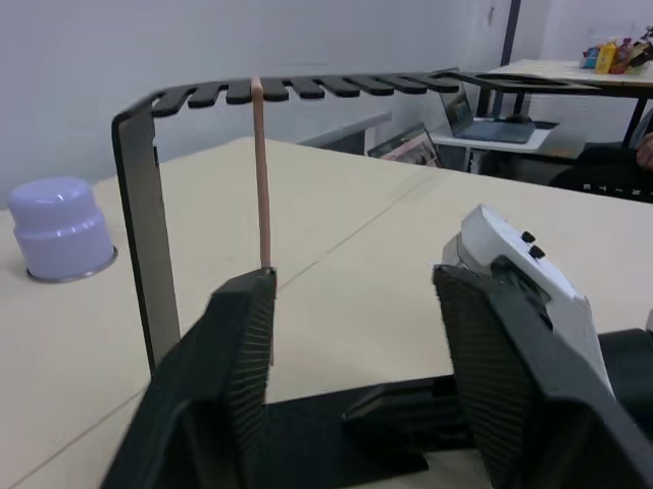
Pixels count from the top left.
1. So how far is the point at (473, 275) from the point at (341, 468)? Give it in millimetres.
139
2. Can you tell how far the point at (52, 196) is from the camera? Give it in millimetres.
326
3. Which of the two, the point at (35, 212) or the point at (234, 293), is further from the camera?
point at (35, 212)
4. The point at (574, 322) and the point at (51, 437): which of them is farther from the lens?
point at (51, 437)
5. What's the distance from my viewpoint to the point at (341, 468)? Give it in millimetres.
184
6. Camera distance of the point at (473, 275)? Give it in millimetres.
88
